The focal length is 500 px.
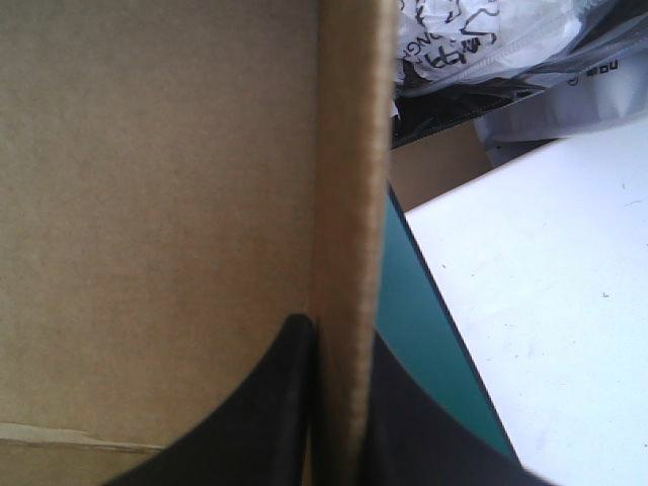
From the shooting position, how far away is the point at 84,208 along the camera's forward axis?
16.4 cm

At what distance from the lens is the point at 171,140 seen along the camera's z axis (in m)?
0.159

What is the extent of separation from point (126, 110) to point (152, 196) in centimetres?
2.8

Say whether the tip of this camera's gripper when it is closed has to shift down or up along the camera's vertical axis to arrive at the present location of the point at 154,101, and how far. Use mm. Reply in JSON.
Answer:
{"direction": "up", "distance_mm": 69}

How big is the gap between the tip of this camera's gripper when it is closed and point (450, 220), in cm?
18.2

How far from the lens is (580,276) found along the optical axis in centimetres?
29.8

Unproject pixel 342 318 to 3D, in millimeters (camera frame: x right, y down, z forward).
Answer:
(4, 17, 88)

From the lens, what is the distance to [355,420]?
8.2cm

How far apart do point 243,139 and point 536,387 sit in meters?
0.243

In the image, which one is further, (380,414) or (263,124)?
(263,124)

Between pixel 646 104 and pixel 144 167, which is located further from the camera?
pixel 646 104

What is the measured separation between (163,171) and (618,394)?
11.68 inches

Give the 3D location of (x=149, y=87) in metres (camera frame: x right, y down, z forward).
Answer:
(-0.054, -0.041, 0.156)

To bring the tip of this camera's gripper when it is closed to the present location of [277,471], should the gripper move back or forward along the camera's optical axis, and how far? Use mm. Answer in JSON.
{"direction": "back", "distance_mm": 61}

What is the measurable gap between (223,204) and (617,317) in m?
0.259

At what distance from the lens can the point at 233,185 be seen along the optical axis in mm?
161

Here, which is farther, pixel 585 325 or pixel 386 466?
pixel 585 325

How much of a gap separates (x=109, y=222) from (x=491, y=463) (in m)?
0.139

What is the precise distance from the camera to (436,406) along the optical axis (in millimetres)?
81

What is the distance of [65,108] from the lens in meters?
0.158

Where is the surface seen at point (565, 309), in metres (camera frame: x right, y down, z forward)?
(0.144, 0.053, 0.299)

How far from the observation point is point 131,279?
0.168m

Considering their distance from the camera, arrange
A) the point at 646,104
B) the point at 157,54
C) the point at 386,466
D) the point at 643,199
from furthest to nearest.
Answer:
the point at 643,199, the point at 646,104, the point at 157,54, the point at 386,466

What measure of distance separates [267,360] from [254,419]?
0.019 m

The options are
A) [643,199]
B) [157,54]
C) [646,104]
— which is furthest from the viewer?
[643,199]

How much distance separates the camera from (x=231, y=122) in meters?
0.157

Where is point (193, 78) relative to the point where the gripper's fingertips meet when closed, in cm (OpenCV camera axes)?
(-4.1, -7.6, 3.2)
